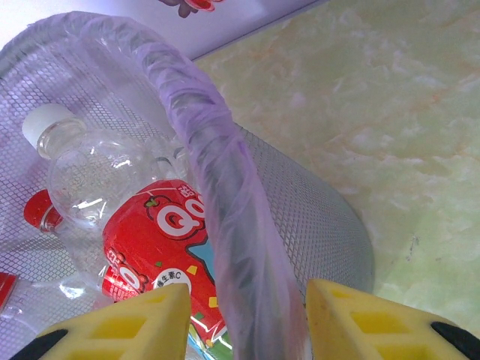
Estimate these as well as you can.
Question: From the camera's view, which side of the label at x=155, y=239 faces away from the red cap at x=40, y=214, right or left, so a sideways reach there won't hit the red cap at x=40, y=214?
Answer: right

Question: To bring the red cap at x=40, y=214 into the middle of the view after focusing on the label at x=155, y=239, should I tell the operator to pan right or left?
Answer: left

